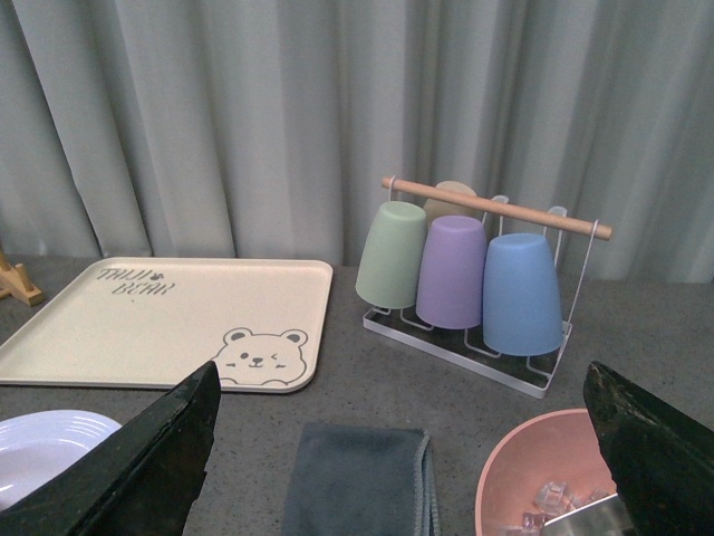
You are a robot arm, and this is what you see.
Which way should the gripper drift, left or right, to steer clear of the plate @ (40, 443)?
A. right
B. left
A. right
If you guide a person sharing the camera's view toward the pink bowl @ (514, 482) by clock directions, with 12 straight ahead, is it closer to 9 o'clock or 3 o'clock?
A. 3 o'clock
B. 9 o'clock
A. 3 o'clock
